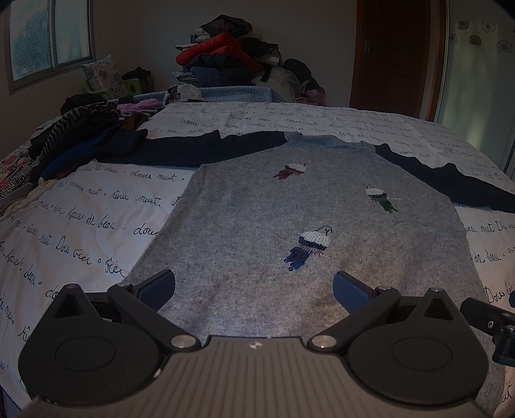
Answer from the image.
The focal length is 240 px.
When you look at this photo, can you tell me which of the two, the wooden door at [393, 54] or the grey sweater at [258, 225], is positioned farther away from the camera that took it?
The wooden door, by depth.

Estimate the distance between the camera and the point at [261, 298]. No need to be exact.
21 cm or so.

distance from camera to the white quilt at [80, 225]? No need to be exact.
Roughly 29 cm.

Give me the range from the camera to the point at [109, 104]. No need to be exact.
Maybe 56 cm.

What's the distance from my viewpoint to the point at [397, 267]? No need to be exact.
22 cm, roughly.

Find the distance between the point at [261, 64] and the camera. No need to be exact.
183 cm.

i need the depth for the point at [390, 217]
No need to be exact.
Estimated at 29 cm.

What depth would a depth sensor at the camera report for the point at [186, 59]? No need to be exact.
It's about 170 cm away.

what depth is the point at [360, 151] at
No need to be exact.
Depth: 45 cm.

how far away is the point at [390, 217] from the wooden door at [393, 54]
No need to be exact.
I'd say 269 cm.

